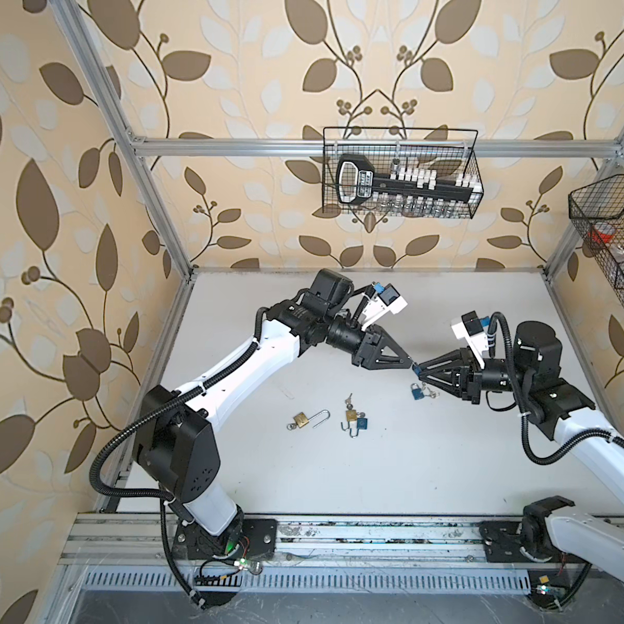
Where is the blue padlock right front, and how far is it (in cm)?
(416, 393), 95.3 cm
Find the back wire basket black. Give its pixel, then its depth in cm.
(449, 152), 92.5 cm
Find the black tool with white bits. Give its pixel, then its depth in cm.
(358, 183), 86.3 cm
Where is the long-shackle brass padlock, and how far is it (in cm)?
(300, 419), 91.0 cm
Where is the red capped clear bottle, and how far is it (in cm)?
(602, 232), 89.1 cm
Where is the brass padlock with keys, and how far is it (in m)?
(351, 414), 0.915 m
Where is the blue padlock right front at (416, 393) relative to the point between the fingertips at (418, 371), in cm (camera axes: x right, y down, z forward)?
4.4, 9.7, 25.7
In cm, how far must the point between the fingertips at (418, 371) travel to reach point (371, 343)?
11.5
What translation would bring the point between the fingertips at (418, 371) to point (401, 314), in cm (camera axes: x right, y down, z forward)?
-3.6, -10.5, -3.5
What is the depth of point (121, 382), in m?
0.934
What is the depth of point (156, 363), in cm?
107.5
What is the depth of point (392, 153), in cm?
93.5
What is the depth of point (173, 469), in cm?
44.8
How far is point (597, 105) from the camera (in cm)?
86.9
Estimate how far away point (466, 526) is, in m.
0.781
